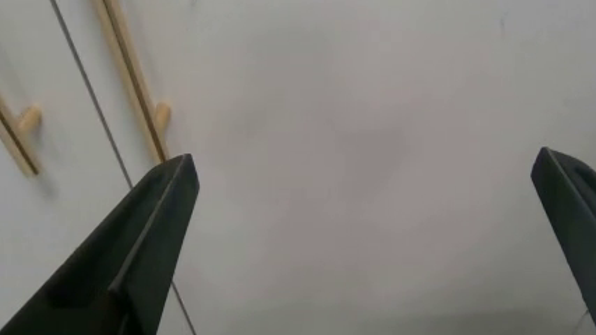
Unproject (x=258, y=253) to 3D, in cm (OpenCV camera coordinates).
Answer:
(-2.7, 6.1, 32.2)

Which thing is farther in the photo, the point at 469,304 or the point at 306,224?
the point at 469,304

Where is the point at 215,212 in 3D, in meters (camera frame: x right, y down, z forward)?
(-0.052, 0.029, 0.293)

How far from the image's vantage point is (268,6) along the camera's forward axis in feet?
0.66

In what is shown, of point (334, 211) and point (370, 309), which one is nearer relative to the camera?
point (334, 211)

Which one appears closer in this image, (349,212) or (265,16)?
(265,16)

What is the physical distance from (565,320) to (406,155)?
0.900 ft

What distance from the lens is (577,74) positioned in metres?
0.22

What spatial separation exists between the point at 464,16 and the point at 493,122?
0.07 m

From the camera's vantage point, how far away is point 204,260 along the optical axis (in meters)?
0.33

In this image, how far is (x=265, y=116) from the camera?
0.792 ft

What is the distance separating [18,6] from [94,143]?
2.96 inches

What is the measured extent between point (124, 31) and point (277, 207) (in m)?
0.13

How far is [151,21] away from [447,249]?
0.785 ft

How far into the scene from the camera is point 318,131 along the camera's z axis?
0.25m

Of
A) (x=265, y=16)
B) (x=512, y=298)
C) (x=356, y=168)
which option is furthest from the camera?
(x=512, y=298)

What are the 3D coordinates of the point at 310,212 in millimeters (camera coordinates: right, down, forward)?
(8, 29, 293)

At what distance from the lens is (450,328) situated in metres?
0.40

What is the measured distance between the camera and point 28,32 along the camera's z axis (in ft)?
0.70

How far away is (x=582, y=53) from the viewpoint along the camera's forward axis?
0.21 metres

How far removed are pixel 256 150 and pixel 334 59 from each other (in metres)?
0.07

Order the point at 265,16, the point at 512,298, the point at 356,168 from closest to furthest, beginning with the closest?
the point at 265,16 → the point at 356,168 → the point at 512,298

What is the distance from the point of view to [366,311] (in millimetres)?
381
